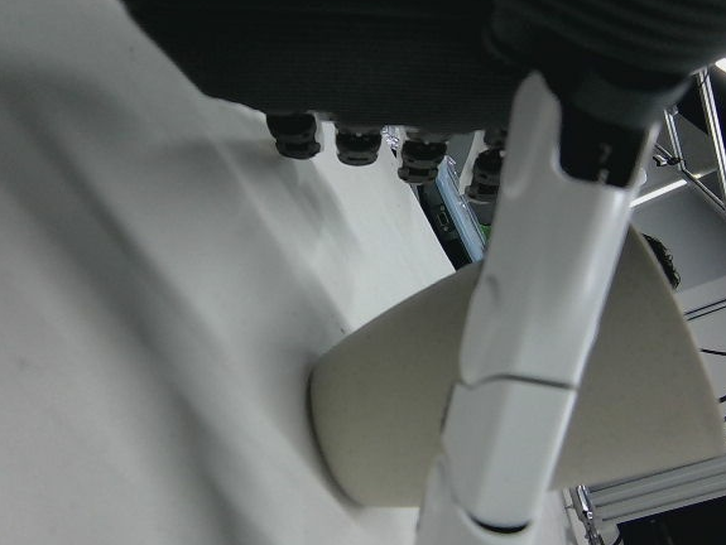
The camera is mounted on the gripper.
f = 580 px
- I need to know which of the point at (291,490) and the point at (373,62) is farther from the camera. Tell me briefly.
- The point at (291,490) is deeper.
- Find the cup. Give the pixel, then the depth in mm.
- (385,413), 164 millimeters
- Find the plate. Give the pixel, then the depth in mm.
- The camera can't see the plate from here.
